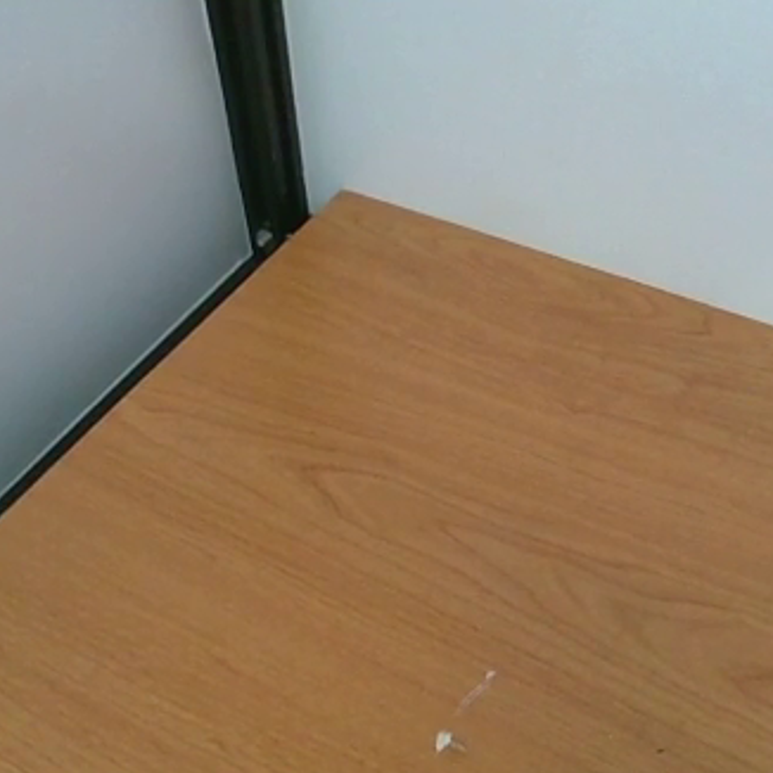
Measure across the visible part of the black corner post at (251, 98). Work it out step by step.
Physical size ≈ 3.7 cm
Edges: (226, 103), (292, 91)
Size in the image = √((292 − 226)² + (103 − 91)²) = 67 px
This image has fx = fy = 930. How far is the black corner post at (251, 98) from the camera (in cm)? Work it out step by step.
Depth = focal length × physical size / size in the image = 930 × 3.7 / 67 = 51.4 cm
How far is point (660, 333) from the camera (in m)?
0.476
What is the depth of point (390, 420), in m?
0.443
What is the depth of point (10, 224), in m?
0.432
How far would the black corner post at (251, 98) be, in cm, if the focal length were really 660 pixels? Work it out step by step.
Depth = focal length × physical size / size in the image = 660 × 3.7 / 67 = 36.4 cm
